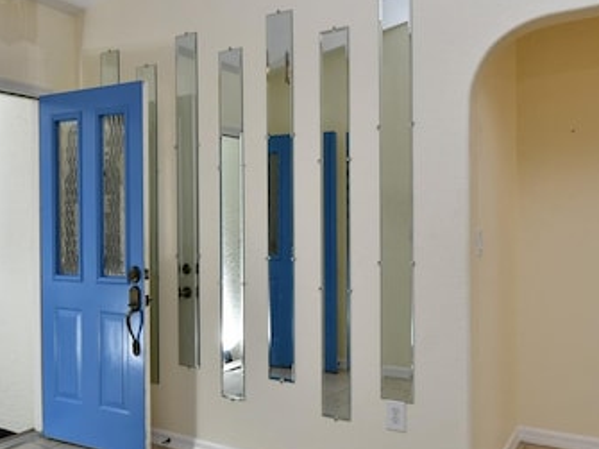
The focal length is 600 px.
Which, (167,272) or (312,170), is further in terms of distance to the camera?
(167,272)

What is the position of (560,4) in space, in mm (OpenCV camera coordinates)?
(1047, -882, 2397)

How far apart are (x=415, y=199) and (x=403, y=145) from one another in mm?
255

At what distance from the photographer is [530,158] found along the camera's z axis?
3555mm

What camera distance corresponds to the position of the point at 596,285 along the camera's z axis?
3.38 metres

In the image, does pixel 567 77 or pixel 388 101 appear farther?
pixel 567 77

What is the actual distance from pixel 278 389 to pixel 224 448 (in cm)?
51

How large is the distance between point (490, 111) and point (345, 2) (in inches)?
34.7

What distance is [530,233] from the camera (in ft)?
11.7

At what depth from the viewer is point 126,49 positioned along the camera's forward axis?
358cm

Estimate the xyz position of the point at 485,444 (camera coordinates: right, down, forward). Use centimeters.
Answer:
(89, 106, 286)

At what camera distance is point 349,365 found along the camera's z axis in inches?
113

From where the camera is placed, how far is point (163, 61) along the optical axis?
343cm

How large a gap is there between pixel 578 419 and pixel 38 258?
3350 millimetres

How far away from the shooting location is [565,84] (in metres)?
3.45

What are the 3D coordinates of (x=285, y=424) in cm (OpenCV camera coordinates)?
(-7, 103, 306)

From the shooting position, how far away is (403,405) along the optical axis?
2.73 metres

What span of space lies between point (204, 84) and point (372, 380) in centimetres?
179

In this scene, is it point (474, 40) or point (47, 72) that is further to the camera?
point (47, 72)

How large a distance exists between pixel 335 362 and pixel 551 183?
5.56 ft

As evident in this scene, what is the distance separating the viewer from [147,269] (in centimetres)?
326
